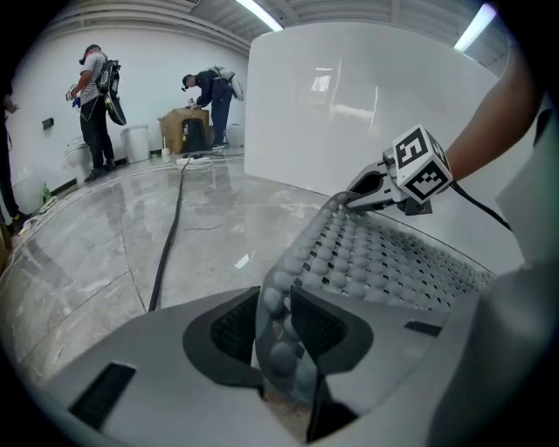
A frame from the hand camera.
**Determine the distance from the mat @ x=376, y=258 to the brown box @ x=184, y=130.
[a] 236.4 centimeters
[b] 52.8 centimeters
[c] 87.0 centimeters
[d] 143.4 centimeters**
a

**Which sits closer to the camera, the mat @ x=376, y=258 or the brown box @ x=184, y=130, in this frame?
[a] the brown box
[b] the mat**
b

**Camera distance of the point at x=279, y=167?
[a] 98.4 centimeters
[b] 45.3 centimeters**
b

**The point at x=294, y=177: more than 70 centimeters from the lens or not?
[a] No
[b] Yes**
a

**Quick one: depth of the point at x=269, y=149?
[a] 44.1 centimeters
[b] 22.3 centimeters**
a

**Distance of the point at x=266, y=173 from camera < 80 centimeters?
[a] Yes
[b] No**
a

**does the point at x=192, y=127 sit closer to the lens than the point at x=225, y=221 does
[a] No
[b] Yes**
a

